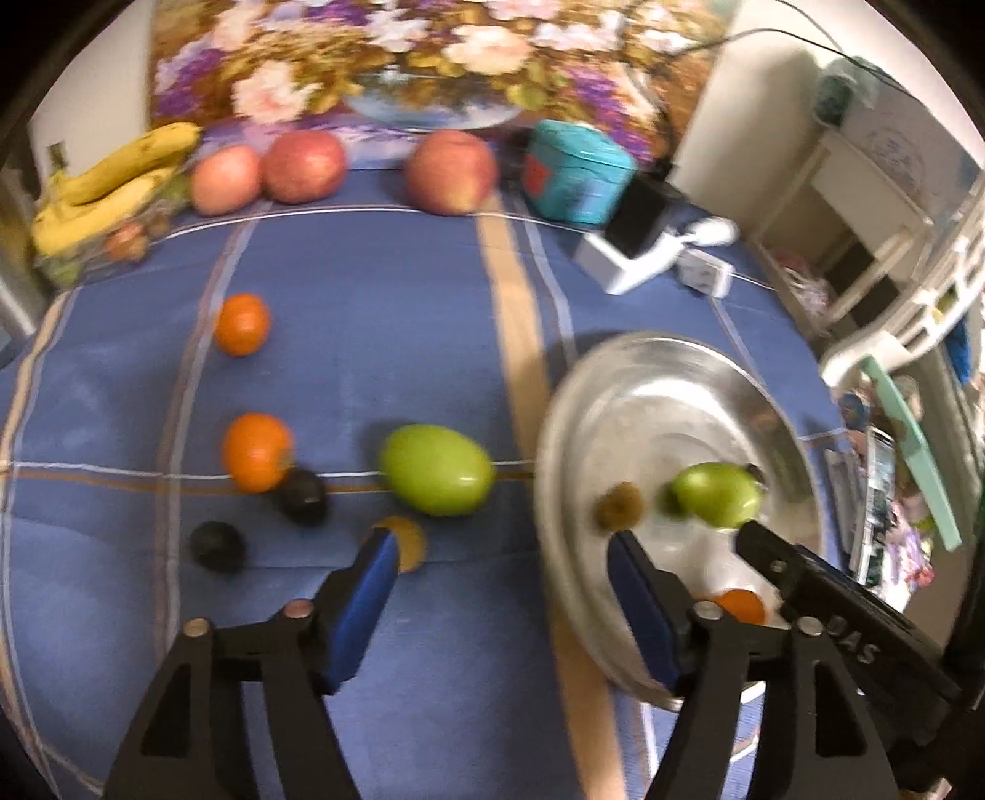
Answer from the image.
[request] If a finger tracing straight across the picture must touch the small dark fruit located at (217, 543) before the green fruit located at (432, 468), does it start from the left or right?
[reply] Left
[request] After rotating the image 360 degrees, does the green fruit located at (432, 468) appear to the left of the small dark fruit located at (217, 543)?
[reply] No
